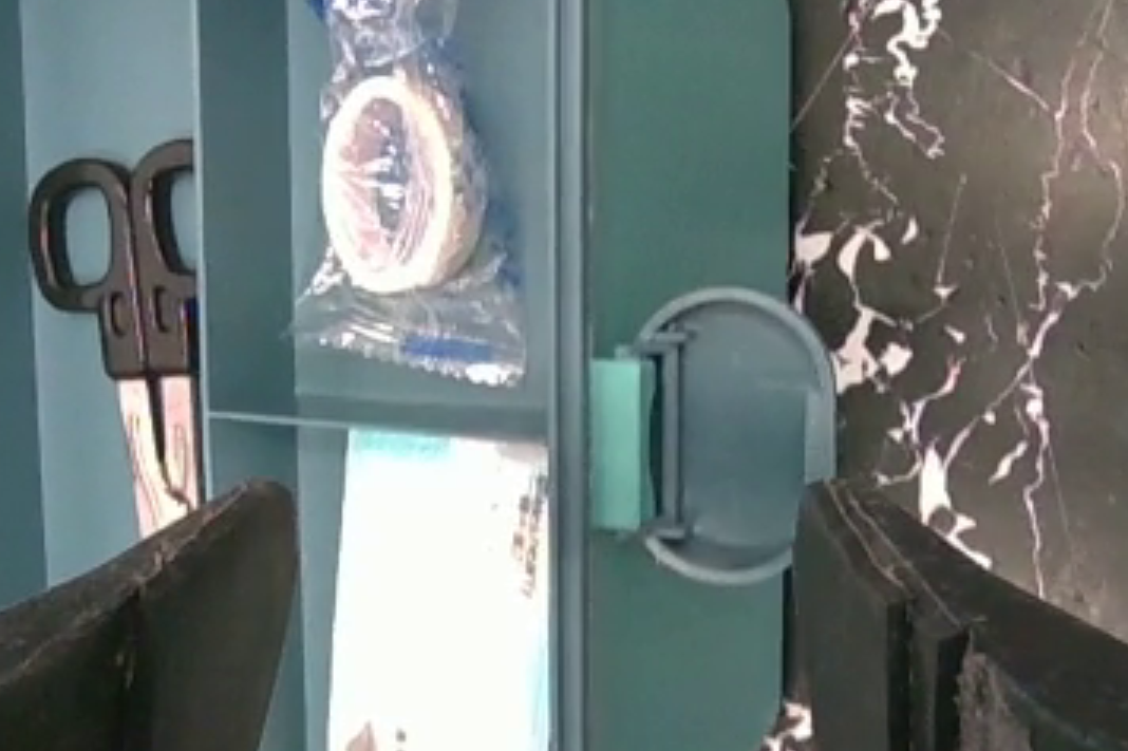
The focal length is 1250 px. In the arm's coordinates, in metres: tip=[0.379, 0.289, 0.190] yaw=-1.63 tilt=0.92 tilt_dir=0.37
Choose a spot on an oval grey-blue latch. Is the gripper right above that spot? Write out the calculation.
Oval grey-blue latch: pixel (711, 426)
Where the gripper would land: (730, 440)
Gap right in the image ≈ -0.003 m
Gap up in the image ≈ 0.002 m
Image right, in the arm's axes = (cos(yaw), sin(yaw)) = (cos(-1.63), sin(-1.63)) = (-0.059, -0.998)
Image up, in the arm's axes = (-sin(yaw), cos(yaw)) = (0.998, -0.059)
Move = gap right × image right + gap up × image up = -0.003 × (-0.059, -0.998) + 0.002 × (0.998, -0.059) = (0.002, 0.003) m
Goal = tip + move = (0.379, 0.289) + (0.002, 0.003) = (0.381, 0.292) m
Distance to move = √(0.002² + 0.003²) = 0.004 m
Lined up (within 0.02 m)? 0.004 < 0.02, so yes
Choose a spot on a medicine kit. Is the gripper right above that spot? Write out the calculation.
Medicine kit: pixel (315, 141)
Where the gripper would land: (730, 440)
Gap right in the image ≈ -0.088 m
Gap up in the image ≈ 0.052 m
Image right, in the arm's axes = (cos(yaw), sin(yaw)) = (cos(-1.63), sin(-1.63)) = (-0.059, -0.998)
Image up, in the arm's axes = (-sin(yaw), cos(yaw)) = (0.998, -0.059)
Move = gap right × image right + gap up × image up = -0.088 × (-0.059, -0.998) + 0.052 × (0.998, -0.059) = (0.057, 0.085) m
Goal = tip + move = (0.379, 0.289) + (0.057, 0.085) = (0.436, 0.374) m
Distance to move = √(0.057² + 0.085²) = 0.102 m
Lined up (within 0.02 m)? 0.102 ≥ 0.02, so no
